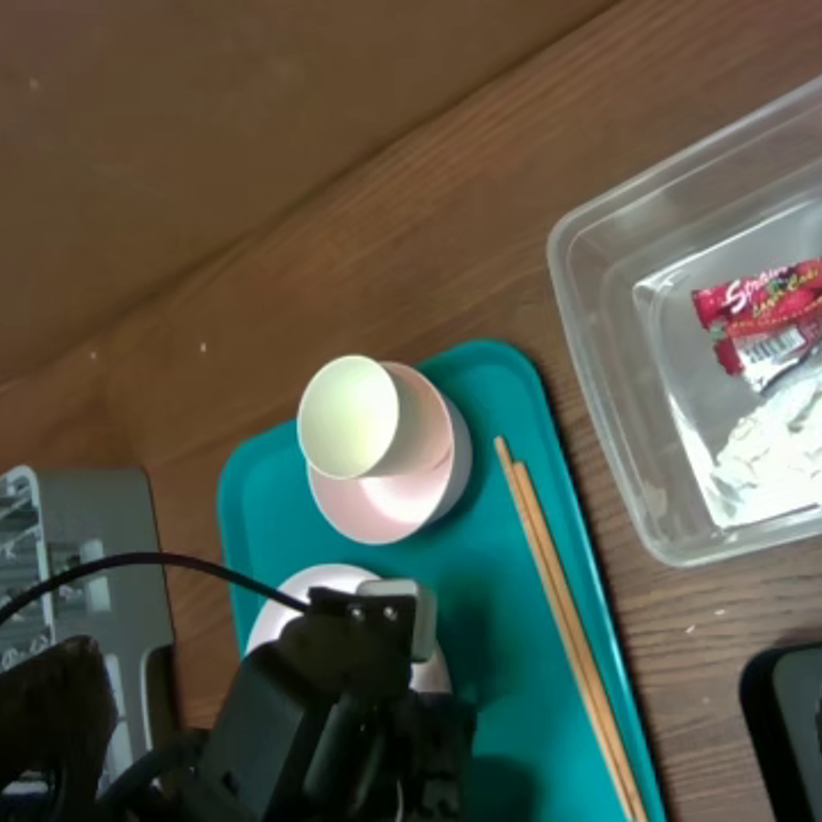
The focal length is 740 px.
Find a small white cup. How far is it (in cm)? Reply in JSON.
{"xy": [373, 430], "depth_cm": 45.0}
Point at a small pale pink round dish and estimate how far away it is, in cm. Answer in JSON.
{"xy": [380, 510], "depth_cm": 49.2}
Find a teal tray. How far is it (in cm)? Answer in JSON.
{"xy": [537, 777], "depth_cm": 45.8}
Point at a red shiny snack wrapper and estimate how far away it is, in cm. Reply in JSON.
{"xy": [770, 311], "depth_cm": 38.0}
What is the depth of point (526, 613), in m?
0.48
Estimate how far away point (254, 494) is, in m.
0.61
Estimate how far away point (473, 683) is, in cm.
48.8
